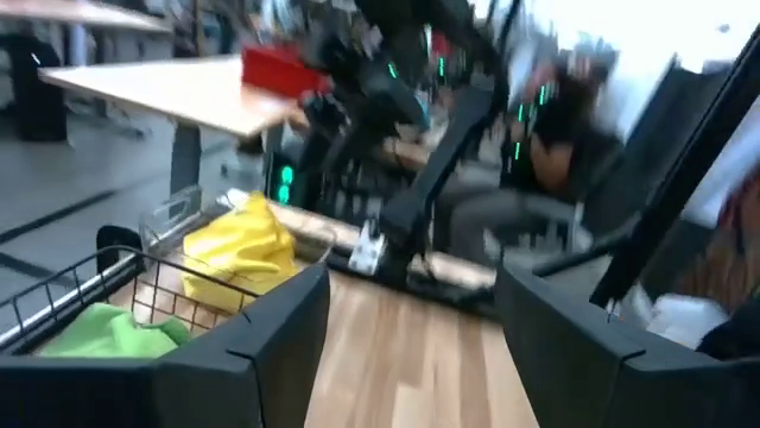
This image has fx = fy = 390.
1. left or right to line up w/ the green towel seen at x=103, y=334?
left
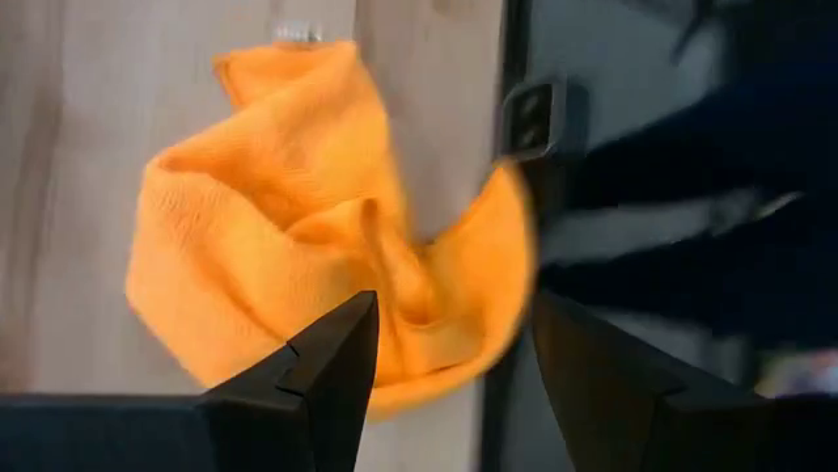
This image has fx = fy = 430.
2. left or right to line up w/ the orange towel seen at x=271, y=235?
left
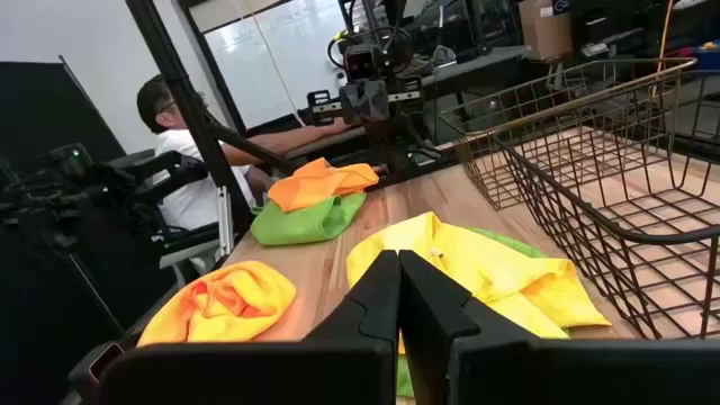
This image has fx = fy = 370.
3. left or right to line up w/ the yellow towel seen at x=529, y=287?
right
